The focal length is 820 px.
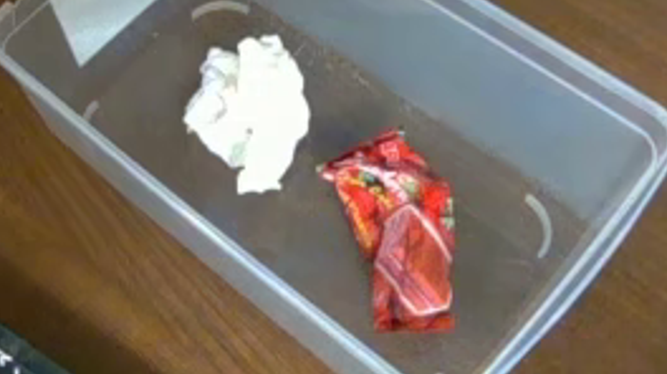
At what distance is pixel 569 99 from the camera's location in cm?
44.4

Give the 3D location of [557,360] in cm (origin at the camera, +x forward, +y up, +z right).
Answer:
(45.7, -9.3, 11.7)

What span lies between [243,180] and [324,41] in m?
0.12

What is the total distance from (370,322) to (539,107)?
0.479 ft

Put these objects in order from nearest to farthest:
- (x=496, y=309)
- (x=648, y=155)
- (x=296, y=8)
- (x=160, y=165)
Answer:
(x=648, y=155) < (x=496, y=309) < (x=160, y=165) < (x=296, y=8)

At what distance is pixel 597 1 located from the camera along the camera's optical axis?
0.58 m

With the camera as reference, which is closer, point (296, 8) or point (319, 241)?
point (319, 241)

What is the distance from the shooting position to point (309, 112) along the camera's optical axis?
0.52 metres

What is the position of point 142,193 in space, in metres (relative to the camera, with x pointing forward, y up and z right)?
(0.446, -0.003, -0.106)

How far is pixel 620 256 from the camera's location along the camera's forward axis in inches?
19.23

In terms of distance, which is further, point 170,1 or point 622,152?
point 170,1

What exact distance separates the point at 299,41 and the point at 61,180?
18.0cm

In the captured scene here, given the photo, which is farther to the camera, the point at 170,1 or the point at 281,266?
the point at 170,1

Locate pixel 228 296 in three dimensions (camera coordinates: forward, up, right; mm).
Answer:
(462, -63, -61)

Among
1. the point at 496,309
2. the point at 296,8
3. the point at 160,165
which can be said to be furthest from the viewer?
the point at 296,8

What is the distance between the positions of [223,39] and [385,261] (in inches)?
7.70

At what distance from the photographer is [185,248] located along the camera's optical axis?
0.47 m

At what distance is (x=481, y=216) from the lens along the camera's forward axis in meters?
0.49

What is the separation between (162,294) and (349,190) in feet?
0.40

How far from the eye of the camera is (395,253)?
1.462 ft

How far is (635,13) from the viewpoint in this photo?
575mm

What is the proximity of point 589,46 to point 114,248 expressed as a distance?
12.89 inches

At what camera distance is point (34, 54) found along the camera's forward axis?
0.47 m
